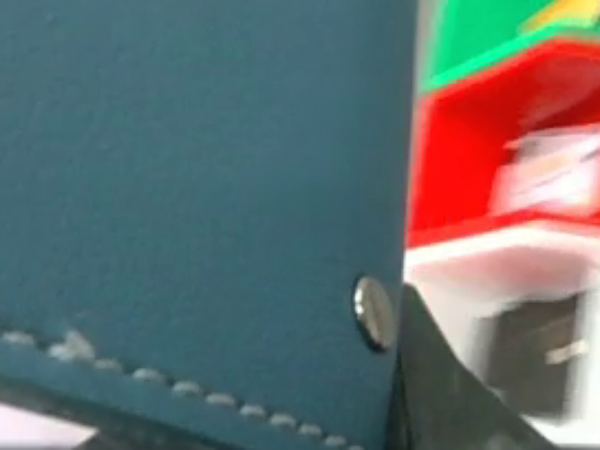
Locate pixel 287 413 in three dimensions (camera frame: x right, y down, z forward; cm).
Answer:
(-0.1, 1.8, 9.1)

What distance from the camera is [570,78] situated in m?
0.596

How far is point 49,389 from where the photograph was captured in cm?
8.0

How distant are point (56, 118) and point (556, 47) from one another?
20.72 inches

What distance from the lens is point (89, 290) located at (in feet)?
0.275

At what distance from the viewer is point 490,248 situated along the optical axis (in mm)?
570

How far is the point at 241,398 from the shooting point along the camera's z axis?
0.089 m

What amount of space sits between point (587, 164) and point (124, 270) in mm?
571

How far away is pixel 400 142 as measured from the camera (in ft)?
0.360

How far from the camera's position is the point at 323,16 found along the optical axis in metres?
0.105

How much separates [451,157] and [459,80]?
0.057 m

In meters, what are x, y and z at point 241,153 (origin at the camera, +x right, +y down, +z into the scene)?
(-0.006, -0.007, 0.095)

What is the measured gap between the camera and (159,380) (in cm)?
8.5

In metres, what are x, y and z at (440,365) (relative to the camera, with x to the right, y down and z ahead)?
(0.016, 0.016, 0.107)

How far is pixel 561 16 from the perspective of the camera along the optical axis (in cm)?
69.4

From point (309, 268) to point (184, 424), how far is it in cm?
2.0
